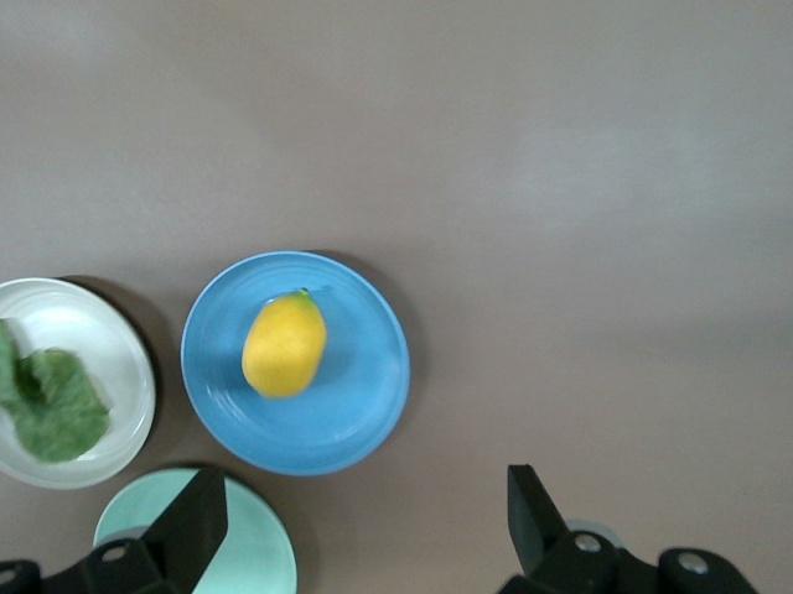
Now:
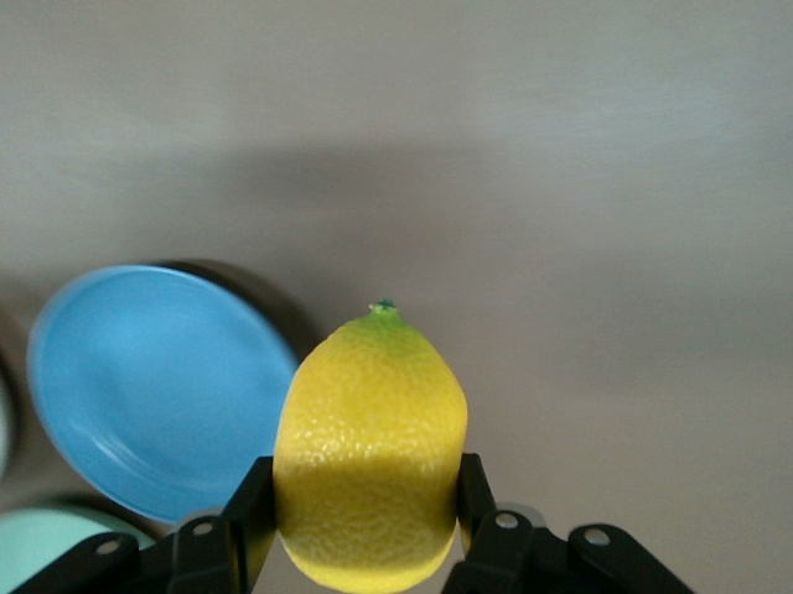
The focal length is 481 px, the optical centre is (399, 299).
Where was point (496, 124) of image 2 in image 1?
[549, 142]
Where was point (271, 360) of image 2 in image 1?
[386, 325]
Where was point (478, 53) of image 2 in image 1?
[535, 96]
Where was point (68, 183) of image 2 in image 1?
[225, 198]
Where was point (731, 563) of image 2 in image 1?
[753, 475]
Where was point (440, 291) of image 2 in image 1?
[513, 265]
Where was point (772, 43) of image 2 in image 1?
[727, 85]
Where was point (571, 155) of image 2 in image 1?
[603, 161]
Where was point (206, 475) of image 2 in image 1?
[322, 433]
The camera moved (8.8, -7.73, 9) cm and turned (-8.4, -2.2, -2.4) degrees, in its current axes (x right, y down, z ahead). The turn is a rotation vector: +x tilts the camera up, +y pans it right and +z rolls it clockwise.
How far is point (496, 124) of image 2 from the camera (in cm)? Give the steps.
Same point in image 1: (549, 142)
Lens distortion: small
Without the rotation = (549, 142) rotated by (8.4, 2.2, 2.4) degrees = (588, 64)
Disparity in x = 588 - 496 = 92 px
Pixels from centre = 588 - 399 = 189 px
Depth = (focal length * move right - pixels from centre * move ahead) / disparity = (481 * 8.8 - 189 * 9) / 92 = (4232.8 - 1701) / 92 = 2531.8 / 92 = 27.5 cm
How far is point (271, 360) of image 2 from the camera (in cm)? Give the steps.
Same point in image 1: (386, 325)
Lens distortion: small
Without the rotation = (386, 325) rotated by (8.4, 2.2, 2.4) degrees = (405, 254)
Disparity in x = 405 - 271 = 134 px
Pixels from centre = 405 - 399 = 6 px
Depth = (focal length * move right - pixels from centre * move ahead) / disparity = (481 * 8.8 - 6 * 9) / 134 = (4232.8 - 54) / 134 = 4178.8 / 134 = 31.2 cm
